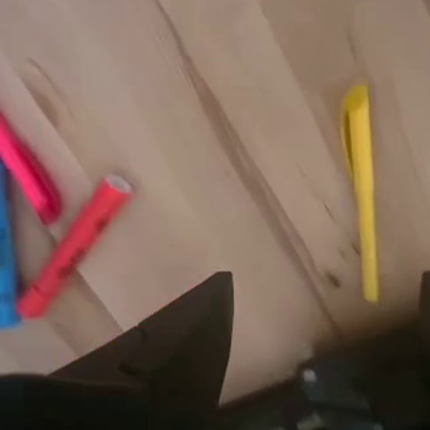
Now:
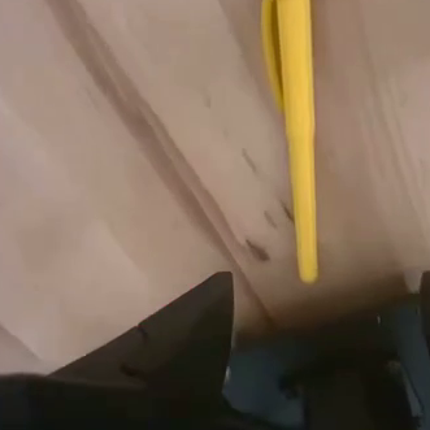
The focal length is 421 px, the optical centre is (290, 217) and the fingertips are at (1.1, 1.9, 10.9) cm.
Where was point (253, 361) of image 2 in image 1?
[333, 364]
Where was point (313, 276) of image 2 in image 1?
[375, 296]
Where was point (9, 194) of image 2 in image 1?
[165, 243]
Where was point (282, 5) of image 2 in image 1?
[352, 114]
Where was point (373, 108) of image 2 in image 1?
[412, 175]
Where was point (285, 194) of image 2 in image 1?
[353, 235]
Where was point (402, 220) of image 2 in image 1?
out of view
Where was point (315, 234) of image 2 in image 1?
[375, 264]
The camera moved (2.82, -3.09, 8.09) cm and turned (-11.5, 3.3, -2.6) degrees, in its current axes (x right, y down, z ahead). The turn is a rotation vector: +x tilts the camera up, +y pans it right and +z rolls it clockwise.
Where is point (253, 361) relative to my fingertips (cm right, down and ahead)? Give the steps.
Match in image 1: (333, 364)
Lens distortion: small
Without the rotation = (333, 364) rotated by (11.5, -3.3, 2.6) degrees = (303, 275)
Shift in y = 275 - 361 = -86 px
Pixels from centre = 275 - 217 = 58 px
Depth = (focal length * move down - pixels from centre * move ahead) / shift = (421 * (-3.09) - 58 * 8.09) / (-86) = (-1300.89 - 469.22) / (-86) = -1770.11 / (-86) = 20.6 cm
Right of the camera = (x - centre x) * depth / focal length = (253 - 290) * 20.6 / 421 = -1.8 cm
Down from the camera = (y - centre y) * depth / focal length = (361 - 217) * 20.6 / 421 = 7.0 cm
Offset = (right, down, depth) - fingertips = (-1.8, 7.0, 20.6) - (1.1, 1.9, 10.9) = (-2.9, 5.1, 9.7) cm
Between the fingers? no
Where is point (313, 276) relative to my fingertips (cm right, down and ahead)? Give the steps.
Match in image 1: (375, 296)
Lens distortion: small
Without the rotation = (375, 296) rotated by (11.5, -3.3, 2.6) degrees = (347, 213)
Shift in y = 213 - 276 = -63 px
Pixels from centre = 213 - 217 = -4 px
Depth = (focal length * move down - pixels from centre * move ahead) / shift = (421 * (-3.09) - (-4) * 8.09) / (-63) = (-1300.89 - (-32.36)) / (-63) = -1268.53 / (-63) = 20.1 cm
Right of the camera = (x - centre x) * depth / focal length = (313 - 290) * 20.1 / 421 = 1.1 cm
Down from the camera = (y - centre y) * depth / focal length = (276 - 217) * 20.1 / 421 = 2.8 cm
Offset = (right, down, depth) - fingertips = (1.1, 2.8, 20.1) - (1.1, 1.9, 10.9) = (0.0, 0.9, 9.2) cm
Between the fingers? no
